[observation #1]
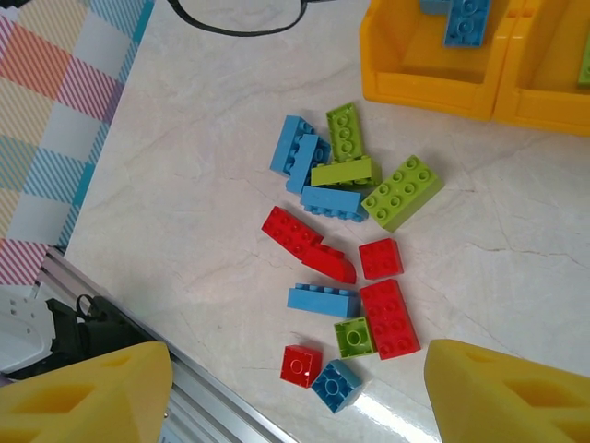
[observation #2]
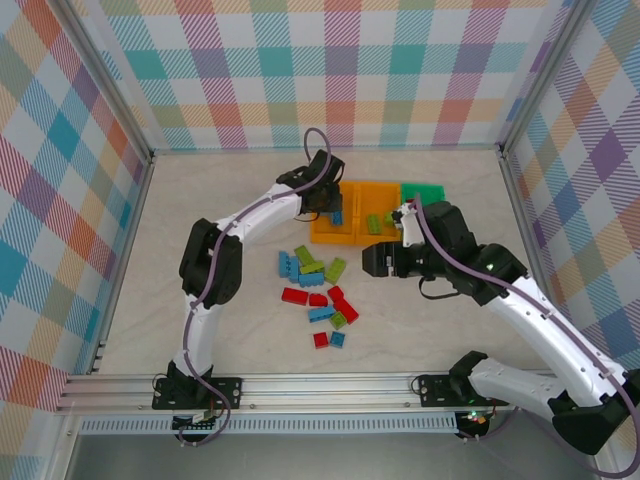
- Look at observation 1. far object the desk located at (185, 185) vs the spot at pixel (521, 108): the desk located at (185, 185)
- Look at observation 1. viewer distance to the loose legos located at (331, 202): 35.0 cm
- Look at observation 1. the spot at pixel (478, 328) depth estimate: 29.1 cm
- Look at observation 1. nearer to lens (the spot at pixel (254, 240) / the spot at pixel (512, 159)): the spot at pixel (512, 159)
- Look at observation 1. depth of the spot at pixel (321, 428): 34.4 cm
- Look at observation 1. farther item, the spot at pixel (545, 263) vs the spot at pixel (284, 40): the spot at pixel (284, 40)
